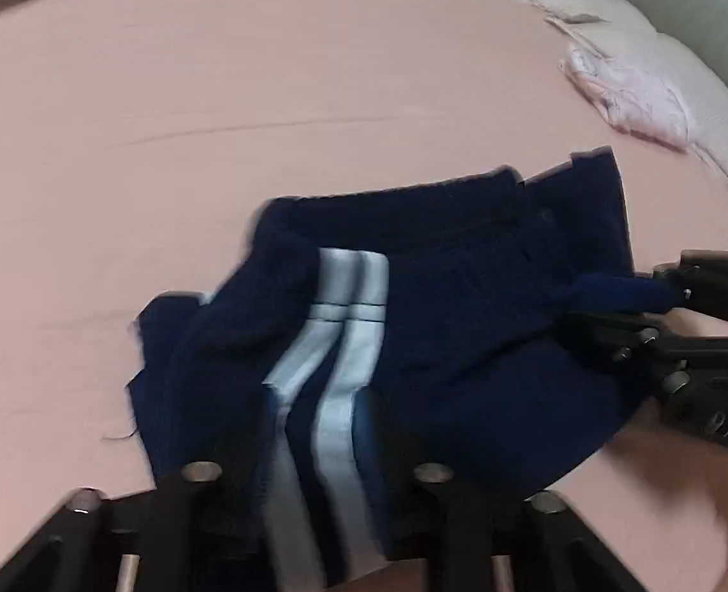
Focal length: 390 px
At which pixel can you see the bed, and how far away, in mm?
189,129, 154 mm
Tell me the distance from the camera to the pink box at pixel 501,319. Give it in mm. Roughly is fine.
No pink box in view
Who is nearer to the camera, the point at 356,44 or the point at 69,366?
The point at 69,366
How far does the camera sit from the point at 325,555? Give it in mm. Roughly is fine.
88 mm
